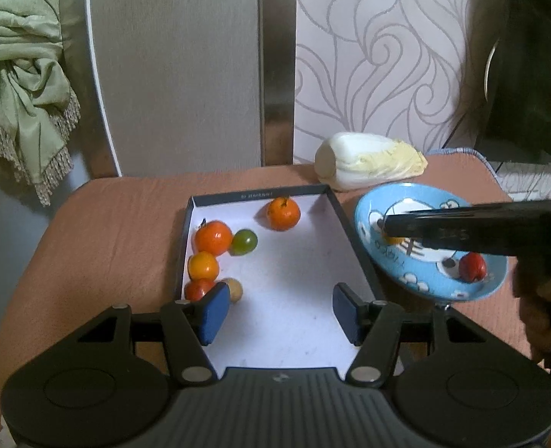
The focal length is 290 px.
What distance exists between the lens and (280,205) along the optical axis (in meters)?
0.323

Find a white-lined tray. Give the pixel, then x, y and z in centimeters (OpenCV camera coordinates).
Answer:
(302, 327), at (2.3, 9.0, 23.9)

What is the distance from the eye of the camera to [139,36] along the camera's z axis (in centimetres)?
33.7

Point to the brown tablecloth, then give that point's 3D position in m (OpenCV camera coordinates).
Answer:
(110, 231), at (-0.222, 0.010, 0.341)

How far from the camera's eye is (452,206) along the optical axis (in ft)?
1.132

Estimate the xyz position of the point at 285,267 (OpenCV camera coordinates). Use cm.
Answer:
(1.0, 4.5, 29.4)

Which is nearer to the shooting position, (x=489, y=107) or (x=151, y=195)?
(x=151, y=195)

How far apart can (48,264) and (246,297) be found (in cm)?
27.5

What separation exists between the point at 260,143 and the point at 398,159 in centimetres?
23.8

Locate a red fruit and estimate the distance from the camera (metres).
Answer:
(471, 266), 0.253 metres

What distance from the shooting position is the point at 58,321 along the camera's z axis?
8.99 inches

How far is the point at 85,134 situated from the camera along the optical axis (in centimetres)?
40.7

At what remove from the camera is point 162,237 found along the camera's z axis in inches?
13.15

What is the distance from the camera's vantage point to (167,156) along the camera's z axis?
47.8cm

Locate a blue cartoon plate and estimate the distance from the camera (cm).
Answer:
(428, 288), 26.2 cm

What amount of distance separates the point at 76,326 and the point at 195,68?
1.285ft

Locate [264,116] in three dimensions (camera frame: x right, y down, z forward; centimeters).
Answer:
(-1.9, -17.9, 45.7)

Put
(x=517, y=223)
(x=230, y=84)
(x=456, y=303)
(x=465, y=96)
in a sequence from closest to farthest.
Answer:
(x=517, y=223)
(x=456, y=303)
(x=230, y=84)
(x=465, y=96)

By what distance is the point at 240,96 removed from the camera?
43.3 cm

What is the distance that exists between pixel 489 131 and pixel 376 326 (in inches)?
26.53

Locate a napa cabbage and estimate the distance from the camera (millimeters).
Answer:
(370,166), 371 millimeters

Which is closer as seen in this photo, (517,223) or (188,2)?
(517,223)

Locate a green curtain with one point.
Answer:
(26, 82)
